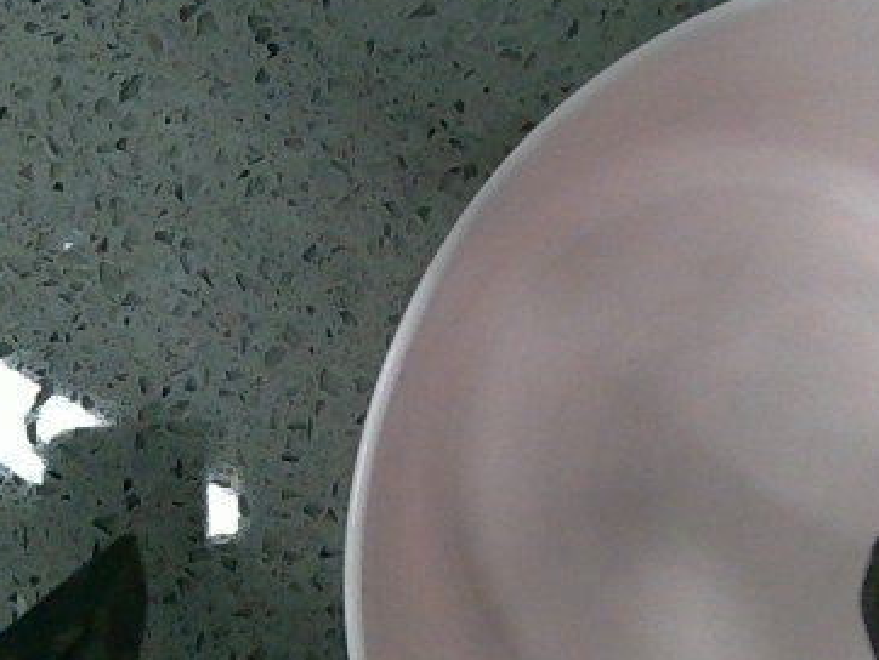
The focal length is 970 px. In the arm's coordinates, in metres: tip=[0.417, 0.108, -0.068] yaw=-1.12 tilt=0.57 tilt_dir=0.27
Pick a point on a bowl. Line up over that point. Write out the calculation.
Bowl: at (770, 430)
Spot straight below the gripper: (442, 523)
Gap right in the picture ≈ 0.047 m
Gap up in the picture ≈ 0.013 m
Picture right, in the arm's axes = (cos(yaw), sin(yaw)) = (cos(-1.12), sin(-1.12)) = (0.436, -0.900)
Picture up, in the arm's axes = (-sin(yaw), cos(yaw)) = (0.900, 0.436)
Move = gap right × picture right + gap up × picture up = 0.047 × (0.436, -0.900) + 0.013 × (0.900, 0.436) = (0.032, -0.037) m
Target = tip + move = (0.417, 0.108) + (0.032, -0.037) = (0.449, 0.071) m
Length of the move = √(0.032² + (-0.037)²) = 0.049 m
Already lined up (within 0.02 m)? 0.049 ≥ 0.02, so no
